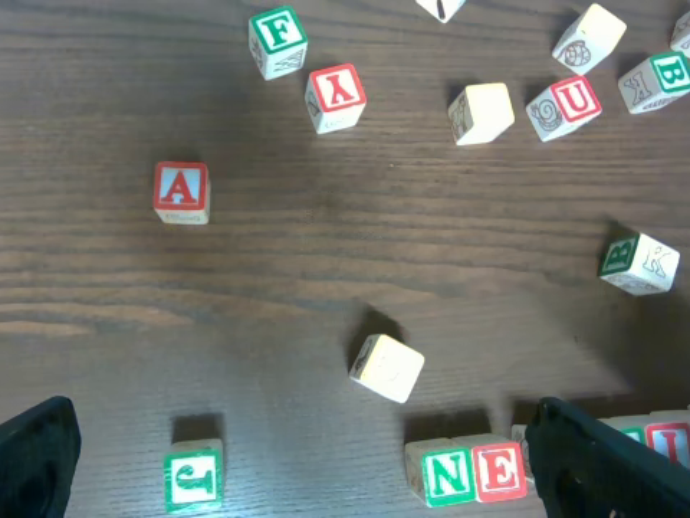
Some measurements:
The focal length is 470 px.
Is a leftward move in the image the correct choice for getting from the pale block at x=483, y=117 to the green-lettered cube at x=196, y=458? yes
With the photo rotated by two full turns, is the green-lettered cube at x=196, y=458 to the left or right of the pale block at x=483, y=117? left
